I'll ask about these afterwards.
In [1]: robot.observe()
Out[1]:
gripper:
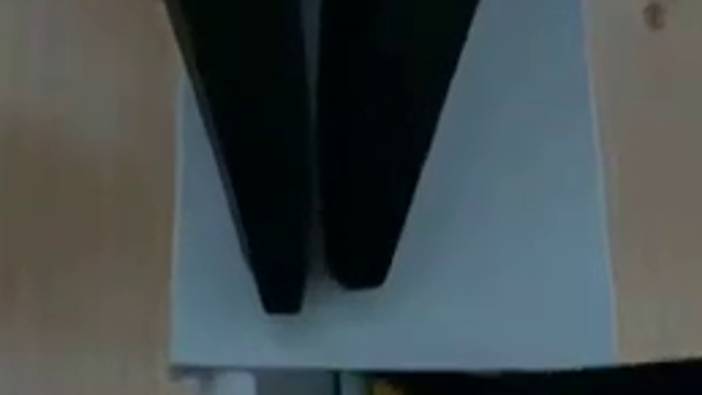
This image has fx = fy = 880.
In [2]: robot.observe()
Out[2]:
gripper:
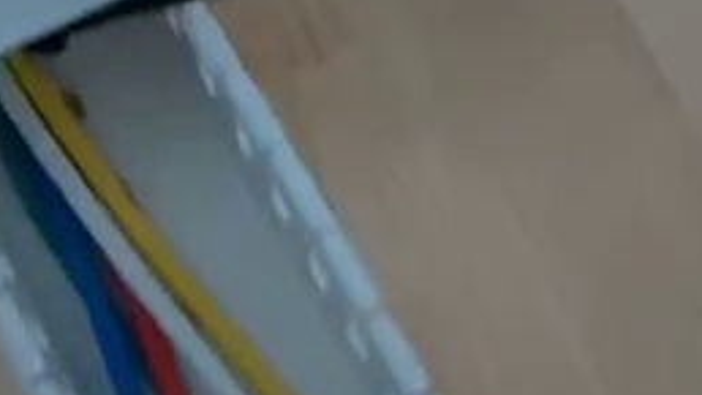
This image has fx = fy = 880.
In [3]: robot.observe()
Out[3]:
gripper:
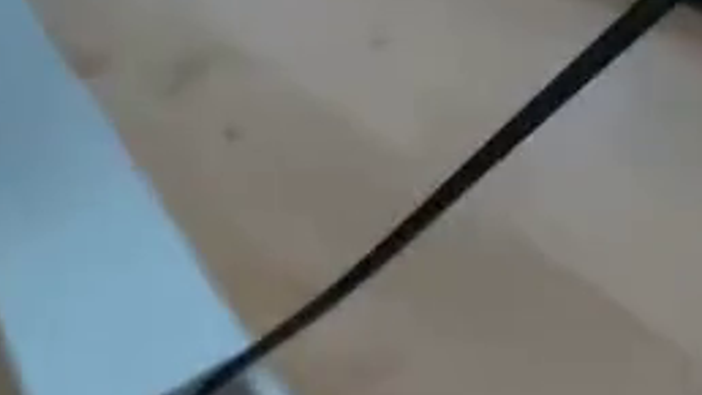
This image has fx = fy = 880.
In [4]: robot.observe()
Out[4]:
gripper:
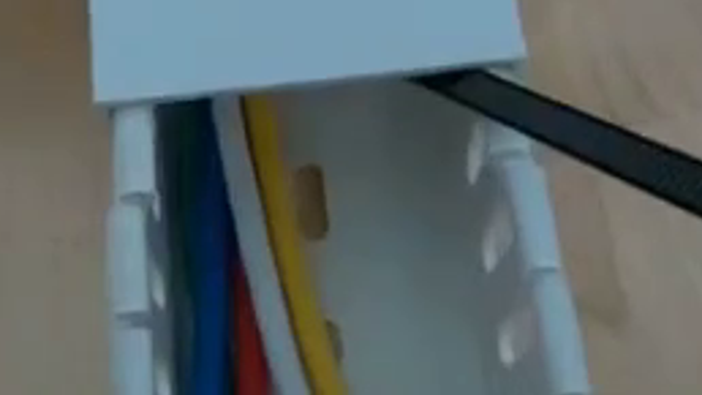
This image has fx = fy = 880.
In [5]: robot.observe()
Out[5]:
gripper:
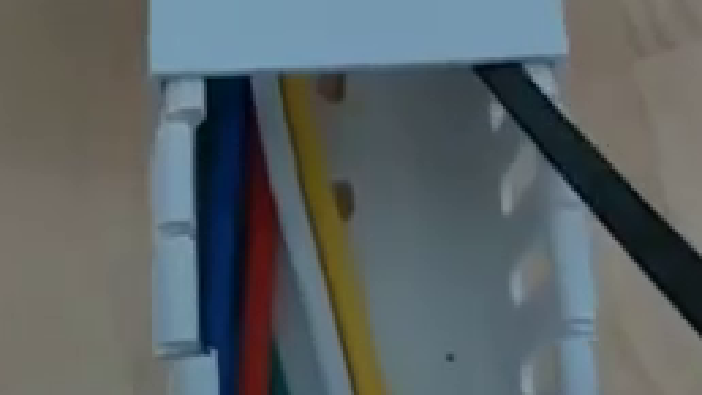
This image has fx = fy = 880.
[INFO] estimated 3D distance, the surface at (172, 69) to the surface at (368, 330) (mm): 53
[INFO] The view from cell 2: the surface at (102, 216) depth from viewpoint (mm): 172
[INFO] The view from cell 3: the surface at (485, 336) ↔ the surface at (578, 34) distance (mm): 149
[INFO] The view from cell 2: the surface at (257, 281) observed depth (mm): 174
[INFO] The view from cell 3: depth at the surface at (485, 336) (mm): 254
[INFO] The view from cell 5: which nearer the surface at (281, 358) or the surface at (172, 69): surface at (172, 69)
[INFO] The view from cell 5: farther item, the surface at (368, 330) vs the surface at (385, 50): surface at (368, 330)
